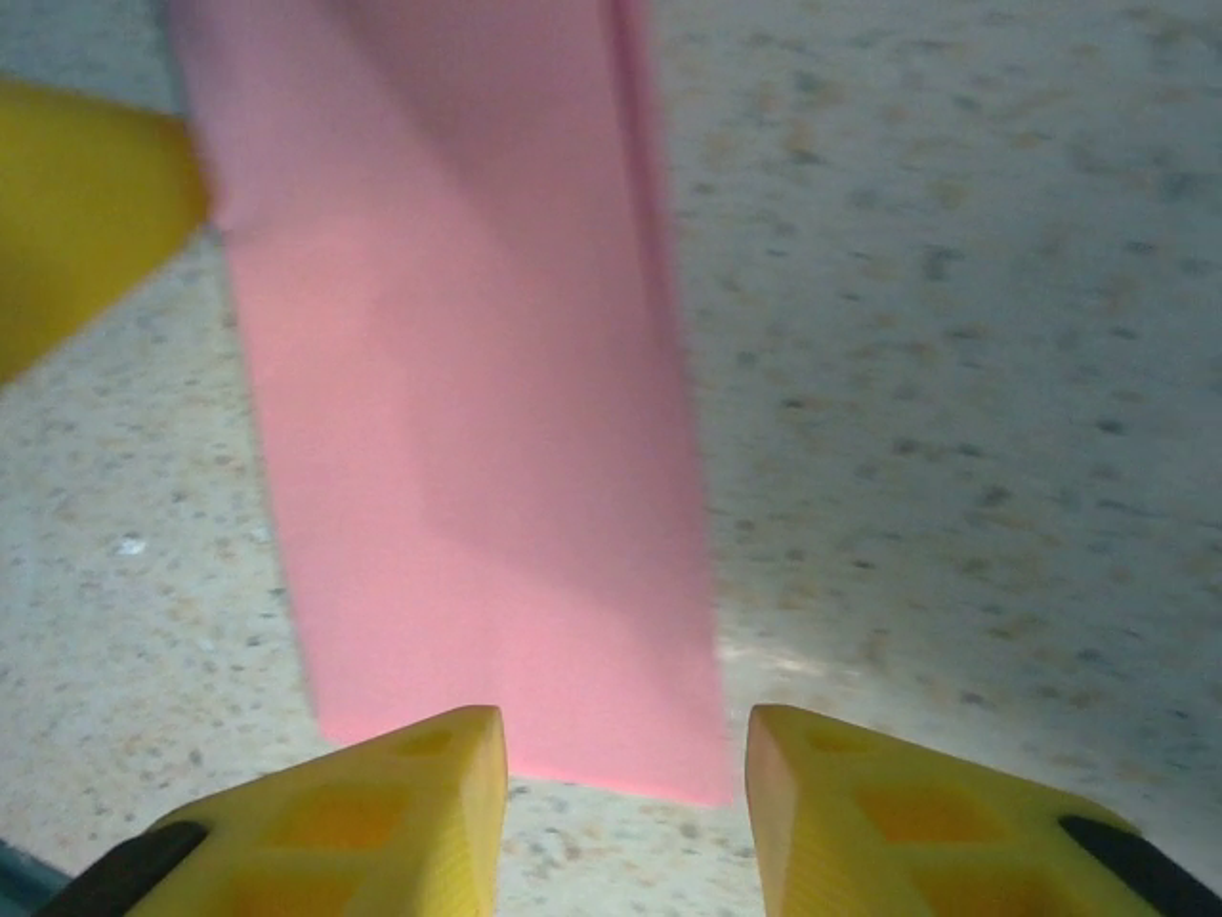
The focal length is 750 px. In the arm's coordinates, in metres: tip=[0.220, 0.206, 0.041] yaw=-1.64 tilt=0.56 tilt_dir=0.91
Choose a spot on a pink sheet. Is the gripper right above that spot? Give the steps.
Pink sheet: pixel (434, 170)
Spot straight below the gripper: (715, 652)
Error right in the picture ≈ -0.052 m
Error up in the picture ≈ 0.080 m
Picture right, in the arm's axes = (cos(yaw), sin(yaw)) = (cos(-1.64), sin(-1.64)) = (-0.069, -0.998)
Picture up, in the arm's axes = (-sin(yaw), cos(yaw)) = (0.998, -0.069)
Move = error right * picture right + error up * picture up = -0.052 * (-0.069, -0.998) + 0.080 * (0.998, -0.069) = (0.083, 0.046) m
Goal = tip + move = (0.220, 0.206) + (0.083, 0.046) = (0.303, 0.252) m
Length of the move = sqrt(0.083^2 + 0.046^2) = 0.095 m
Lined up (within 0.02 m)? 0.095 >= 0.02, so no
